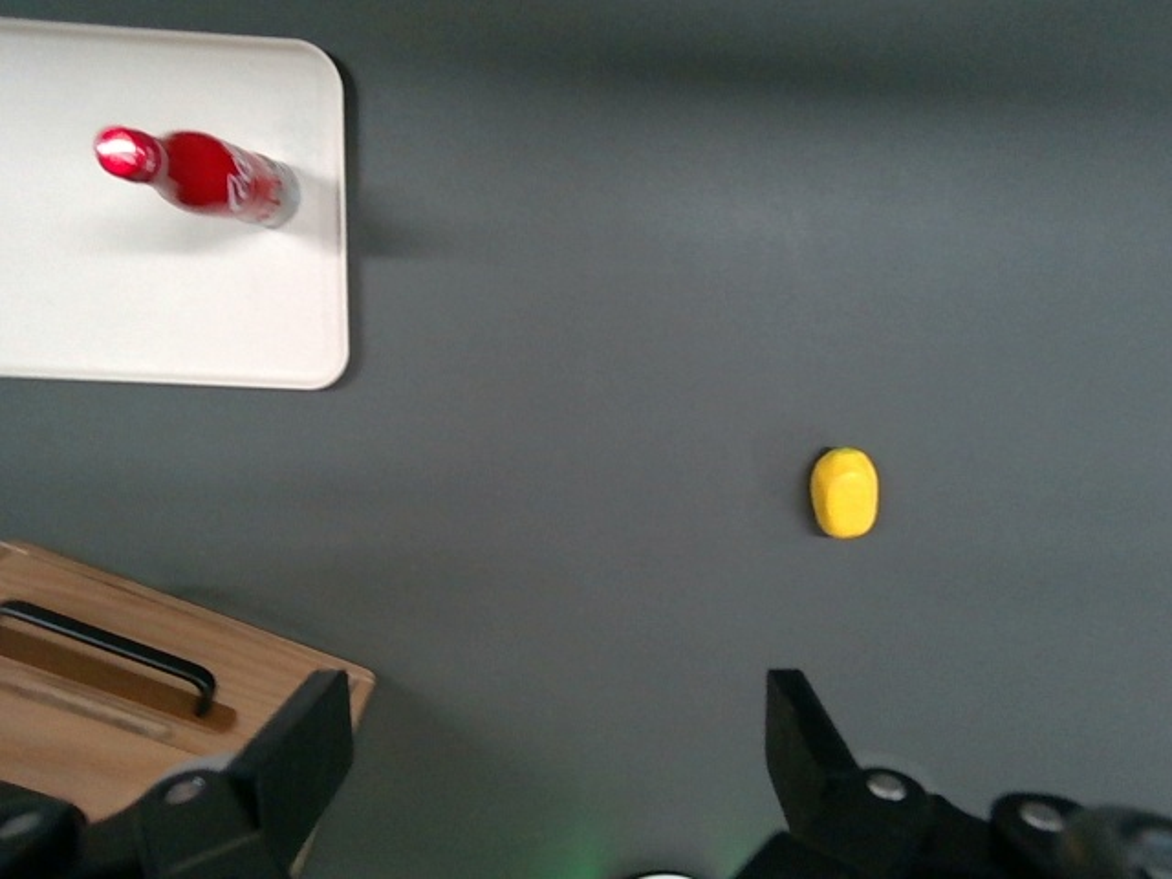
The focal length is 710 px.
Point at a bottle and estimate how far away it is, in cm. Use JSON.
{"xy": [206, 174], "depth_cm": 43.3}
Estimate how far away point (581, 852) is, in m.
0.707
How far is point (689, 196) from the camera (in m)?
0.569
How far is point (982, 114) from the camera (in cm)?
56.3
